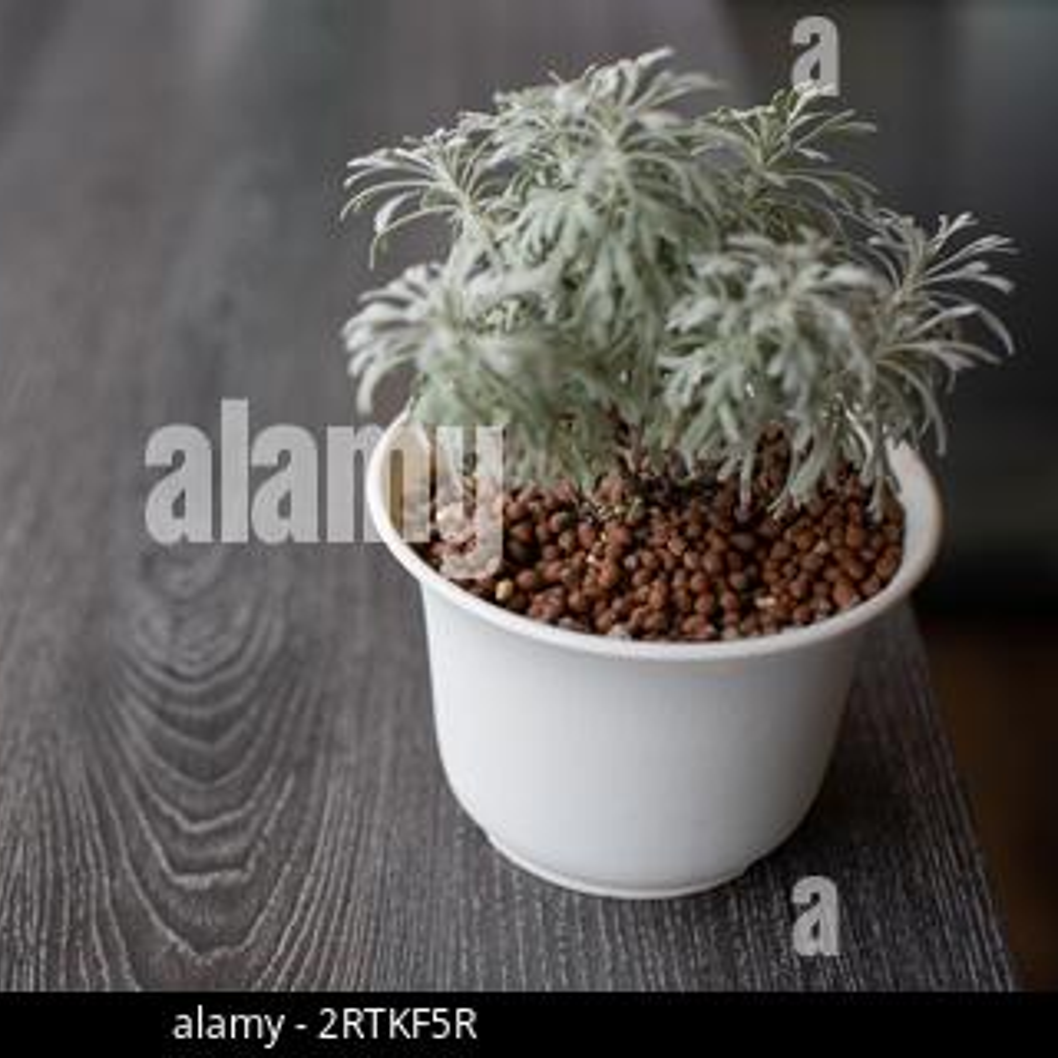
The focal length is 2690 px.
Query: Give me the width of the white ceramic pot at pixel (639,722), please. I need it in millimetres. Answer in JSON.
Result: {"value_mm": 125}
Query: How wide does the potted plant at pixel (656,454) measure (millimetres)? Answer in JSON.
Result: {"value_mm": 125}
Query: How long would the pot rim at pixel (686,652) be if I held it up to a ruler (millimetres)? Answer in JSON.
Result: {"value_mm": 127}
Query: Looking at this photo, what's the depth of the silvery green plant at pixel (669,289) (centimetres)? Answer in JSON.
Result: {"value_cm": 58}
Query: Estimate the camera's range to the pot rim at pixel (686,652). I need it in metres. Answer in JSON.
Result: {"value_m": 0.60}
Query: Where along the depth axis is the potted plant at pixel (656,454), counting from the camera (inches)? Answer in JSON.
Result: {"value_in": 25}
